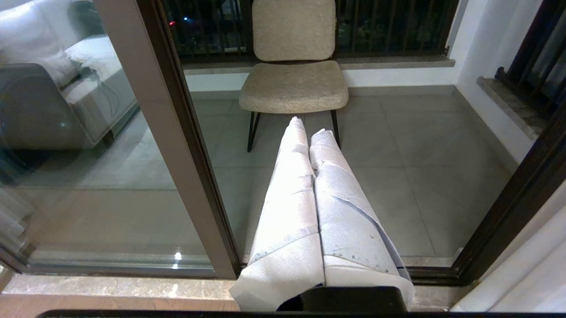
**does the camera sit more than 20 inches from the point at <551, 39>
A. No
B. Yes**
B. Yes

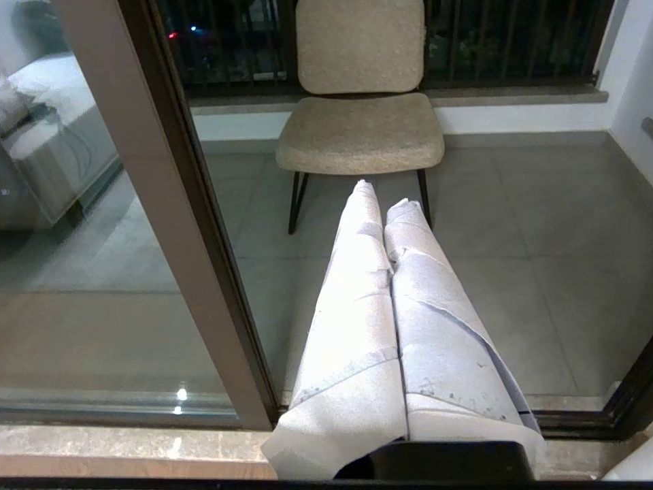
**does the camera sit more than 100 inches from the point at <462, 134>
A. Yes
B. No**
B. No

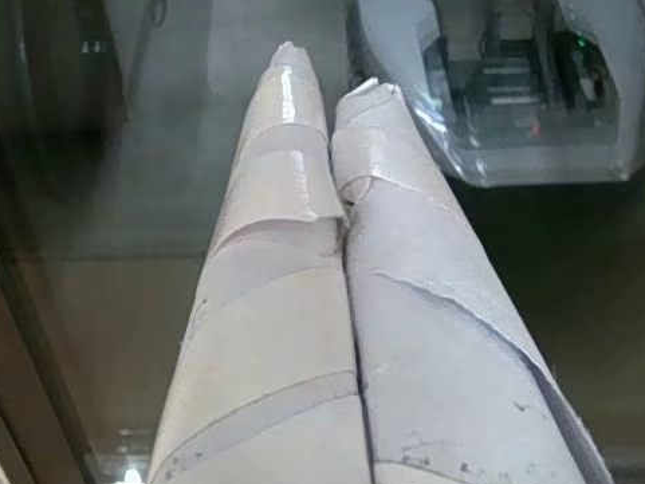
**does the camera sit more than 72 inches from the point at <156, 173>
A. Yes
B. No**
B. No

